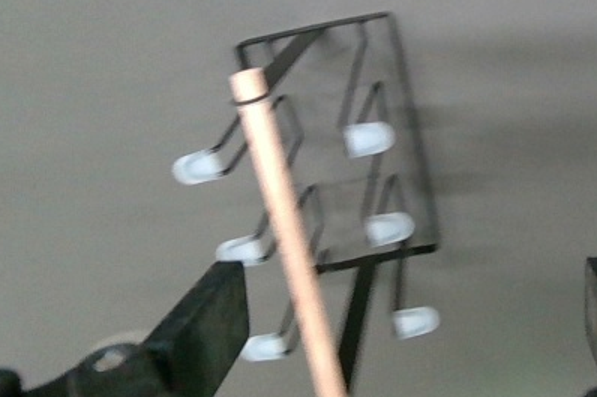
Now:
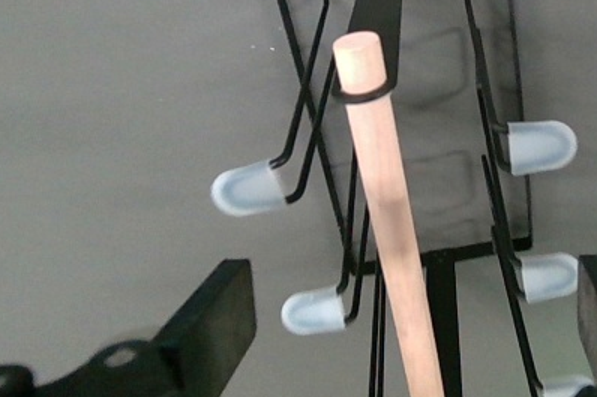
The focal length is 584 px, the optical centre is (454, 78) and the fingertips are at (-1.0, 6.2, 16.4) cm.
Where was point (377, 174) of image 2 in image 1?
[271, 166]
